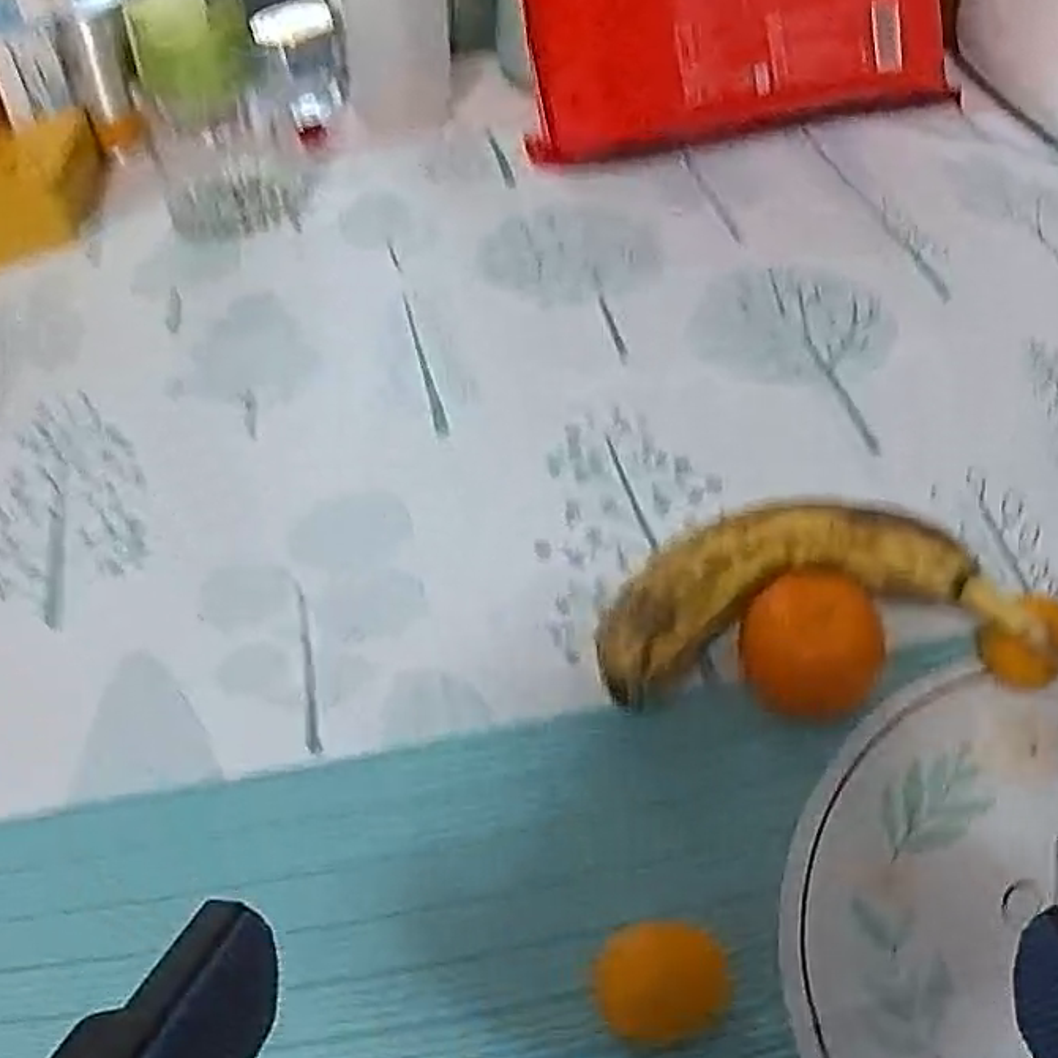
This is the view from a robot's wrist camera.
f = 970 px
Suppose the wrist-camera picture is spun 180 degrees. Of the yellow fruit at (660, 971) or the red package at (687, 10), which ends up closer to the image's top? The yellow fruit.
To move the white printed plate at (976, 801) toward the middle of the image, do I slide it right or left? Left.
In a horizontally flipped, selfie-style version of this photo, is the white printed plate at (976, 801) on the left or right? Left.
If the yellow fruit at (660, 971) is ranked as less distant from the camera than the red package, is that ranking correct or wrong? Correct.
If held right in front of the wrist camera, which would block less of the view, the red package or the yellow fruit at (660, 971)? The yellow fruit.
Would the yellow fruit at (660, 971) need a longer hook than the red package to pull it in to the camera? No.
